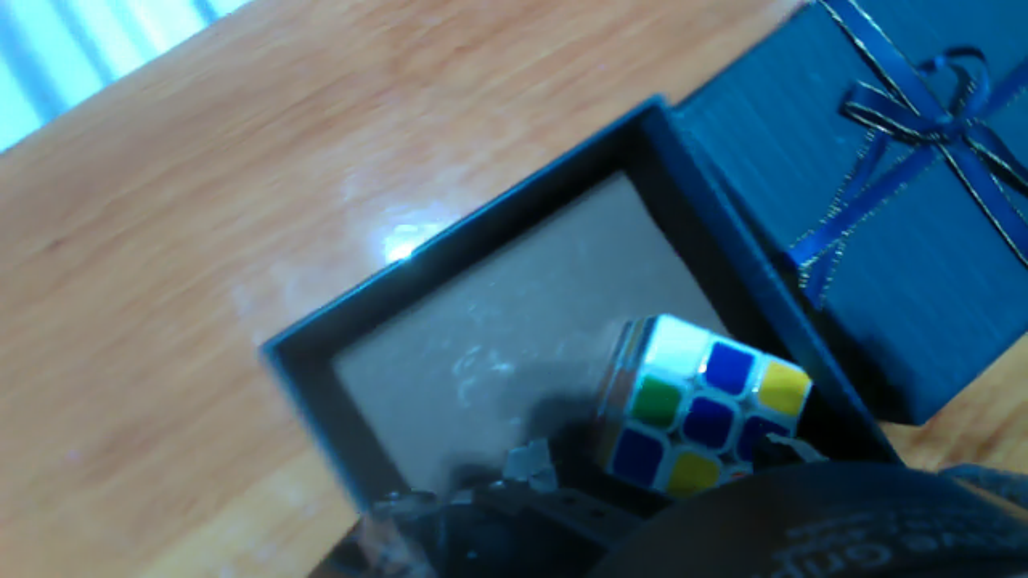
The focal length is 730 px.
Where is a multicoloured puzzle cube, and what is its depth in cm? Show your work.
Location: (701, 394)
Edge pixels: (665, 492), (726, 338)
Span in the image = sqrt((726 - 665)^2 + (492 - 338)^2) = 166 px
Actual span: about 5.4 cm
Distance = focal length * actual span / span in the image = 730 * 5.4 / 166 = 23.7 cm
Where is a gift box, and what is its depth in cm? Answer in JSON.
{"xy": [855, 134], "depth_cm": 27.5}
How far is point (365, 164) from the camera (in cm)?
29.6
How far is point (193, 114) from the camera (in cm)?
29.3
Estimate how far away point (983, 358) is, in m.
0.271
